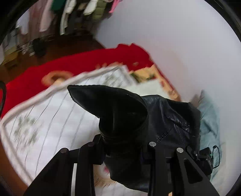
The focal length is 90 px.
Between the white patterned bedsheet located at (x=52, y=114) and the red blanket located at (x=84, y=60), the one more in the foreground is the white patterned bedsheet.
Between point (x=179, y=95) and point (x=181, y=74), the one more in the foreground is point (x=181, y=74).
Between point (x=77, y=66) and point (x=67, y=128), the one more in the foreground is point (x=67, y=128).
